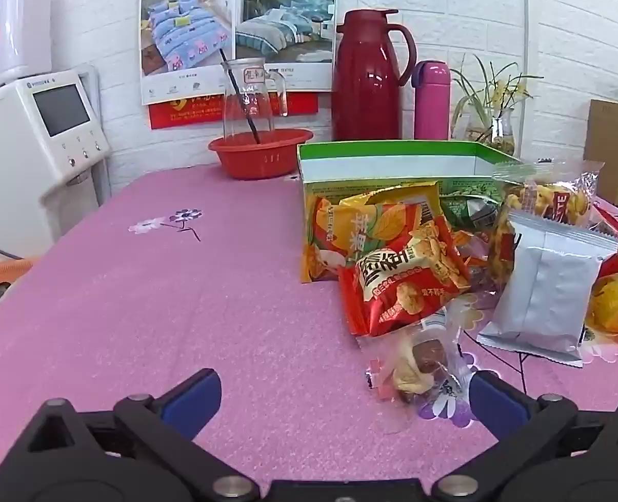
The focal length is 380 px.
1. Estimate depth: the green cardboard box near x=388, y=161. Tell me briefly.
Looks like 0.533 m.
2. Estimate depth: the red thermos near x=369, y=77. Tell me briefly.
Looks like 0.616 m.
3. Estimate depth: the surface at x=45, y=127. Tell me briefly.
Looks like 0.528 m.
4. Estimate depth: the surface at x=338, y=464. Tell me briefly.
Looks like 0.163 m.
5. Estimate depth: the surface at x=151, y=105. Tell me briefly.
Looks like 0.713 m.
